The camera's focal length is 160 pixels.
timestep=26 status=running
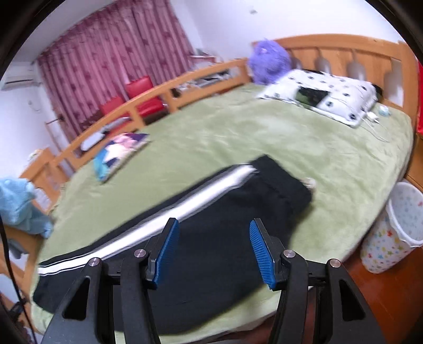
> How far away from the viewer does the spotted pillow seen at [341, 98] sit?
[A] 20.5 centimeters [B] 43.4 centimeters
B
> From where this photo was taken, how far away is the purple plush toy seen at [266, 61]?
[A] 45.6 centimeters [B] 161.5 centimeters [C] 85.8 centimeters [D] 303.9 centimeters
C
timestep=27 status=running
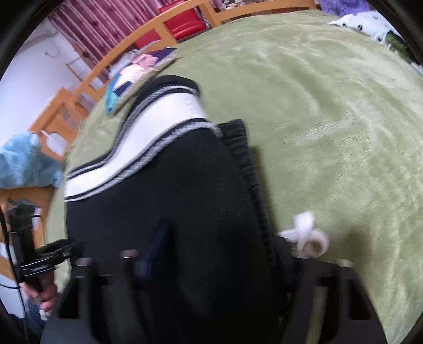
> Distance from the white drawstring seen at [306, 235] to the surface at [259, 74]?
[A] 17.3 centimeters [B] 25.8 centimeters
B
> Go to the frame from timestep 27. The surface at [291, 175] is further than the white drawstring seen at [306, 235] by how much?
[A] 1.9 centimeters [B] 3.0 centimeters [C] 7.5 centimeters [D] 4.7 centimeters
B
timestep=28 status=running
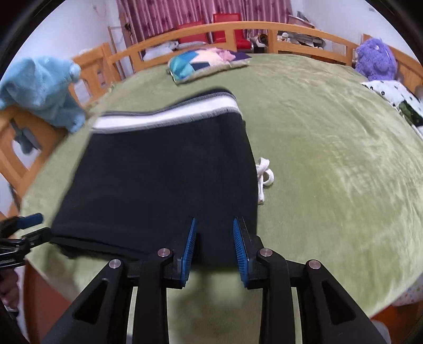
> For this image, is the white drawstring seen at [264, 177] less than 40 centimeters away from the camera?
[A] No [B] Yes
B
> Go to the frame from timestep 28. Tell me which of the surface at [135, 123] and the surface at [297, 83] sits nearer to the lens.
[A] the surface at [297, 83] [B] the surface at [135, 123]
B
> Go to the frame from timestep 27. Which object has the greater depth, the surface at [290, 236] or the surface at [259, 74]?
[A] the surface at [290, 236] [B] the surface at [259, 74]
B
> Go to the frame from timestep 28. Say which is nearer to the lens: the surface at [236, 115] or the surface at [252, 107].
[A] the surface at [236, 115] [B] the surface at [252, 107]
A
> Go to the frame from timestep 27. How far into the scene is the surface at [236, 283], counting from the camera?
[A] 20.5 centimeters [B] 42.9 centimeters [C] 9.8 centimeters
C
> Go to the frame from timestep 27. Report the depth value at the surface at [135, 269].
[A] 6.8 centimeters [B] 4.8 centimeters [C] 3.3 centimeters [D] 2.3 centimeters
A
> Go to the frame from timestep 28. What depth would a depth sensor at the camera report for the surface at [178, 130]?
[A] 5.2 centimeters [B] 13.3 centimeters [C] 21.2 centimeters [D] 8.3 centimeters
C
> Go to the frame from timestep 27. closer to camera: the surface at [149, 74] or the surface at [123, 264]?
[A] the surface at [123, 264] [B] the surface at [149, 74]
A
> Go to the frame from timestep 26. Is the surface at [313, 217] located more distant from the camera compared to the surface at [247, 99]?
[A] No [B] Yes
A
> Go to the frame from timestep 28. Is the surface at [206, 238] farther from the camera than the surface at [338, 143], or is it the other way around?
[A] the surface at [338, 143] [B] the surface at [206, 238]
A
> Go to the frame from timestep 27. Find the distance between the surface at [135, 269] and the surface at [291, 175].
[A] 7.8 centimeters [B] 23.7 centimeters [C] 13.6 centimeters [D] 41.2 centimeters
C
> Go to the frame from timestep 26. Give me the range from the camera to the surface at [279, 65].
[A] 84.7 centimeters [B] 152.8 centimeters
A
